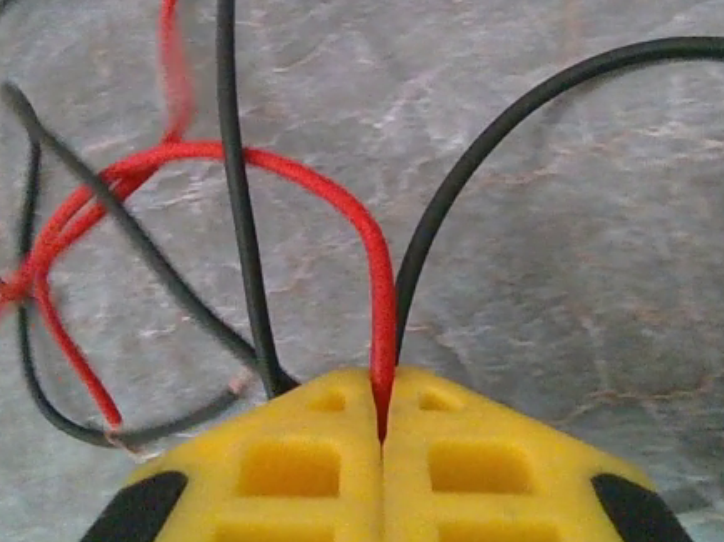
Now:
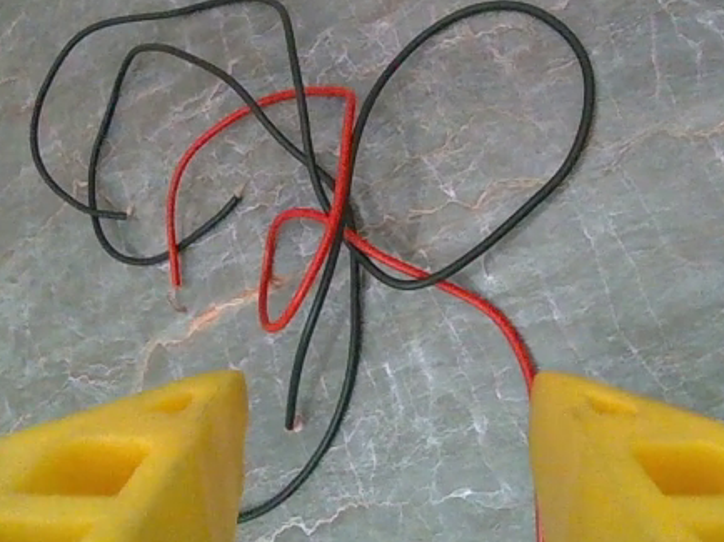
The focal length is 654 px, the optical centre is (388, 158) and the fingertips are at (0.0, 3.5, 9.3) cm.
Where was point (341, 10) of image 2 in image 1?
[450, 38]
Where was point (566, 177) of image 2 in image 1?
out of view
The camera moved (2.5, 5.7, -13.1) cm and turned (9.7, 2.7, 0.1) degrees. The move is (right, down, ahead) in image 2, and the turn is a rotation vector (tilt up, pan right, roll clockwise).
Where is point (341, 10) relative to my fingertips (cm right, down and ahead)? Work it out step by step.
Match in image 1: (450, 38)
Lens distortion: small
Corrected for the turn = (450, 38) rotated by (-9.7, -2.7, -0.1) degrees = (418, 150)
Shift in y = 150 - 10 = 140 px
Pixels from centre = 150 - 158 = -8 px
Depth = (focal length × move down - pixels from centre × move ahead) / shift = (654 × 5.7 - (-8) × (-13.1)) / 140 = (3727.8 - 104.8) / 140 = 3623 / 140 = 25.9 cm
Right of the camera = (x - centre x) × depth / focal length = (341 - 388) × 25.9 / 654 = -1.9 cm
Down from the camera = (y - centre y) × depth / focal length = (10 - 158) × 25.9 / 654 = -5.9 cm
Offset = (right, down, depth) - fingertips = (-1.9, -5.9, 25.9) - (0.0, 3.5, 9.3) = (-1.9, -9.4, 16.6) cm
Between the fingers? no
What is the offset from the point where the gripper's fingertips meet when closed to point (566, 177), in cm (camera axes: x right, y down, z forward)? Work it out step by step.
Match in image 1: out of view, so can't triangulate
Depth ≈ 20.4 cm
Right of the camera = (x - centre x) × depth / focal length = (566 - 388) × 20.4 / 654 = 5.6 cm
Down from the camera = (y - centre y) × depth / focal length = (177 - 158) × 20.4 / 654 = 0.6 cm
Offset = (right, down, depth) - fingertips = (5.6, 0.6, 20.4) - (0.0, 3.5, 9.3) = (5.6, -2.9, 11.1) cm
Between the fingers? no
